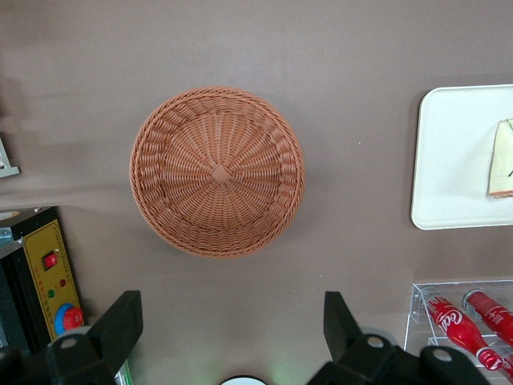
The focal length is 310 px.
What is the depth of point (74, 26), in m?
0.510
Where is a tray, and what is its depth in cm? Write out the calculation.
Position in the image: (460, 118)
Endpoints: (462, 87), (462, 227)
Size in pixels = 227 - 87 = 140 px
Real size ~ 26.8 cm
Depth = focal length * real size / size in pixels = 310 * 26.8 / 140 = 59.3 cm
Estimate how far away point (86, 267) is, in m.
0.622
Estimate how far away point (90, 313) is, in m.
0.650
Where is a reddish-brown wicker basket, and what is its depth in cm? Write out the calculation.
Position in the image: (218, 168)
Endpoints: (130, 172), (304, 172)
Size in pixels = 304 - 130 = 174 px
Real size ~ 29.1 cm
Depth = focal length * real size / size in pixels = 310 * 29.1 / 174 = 51.8 cm
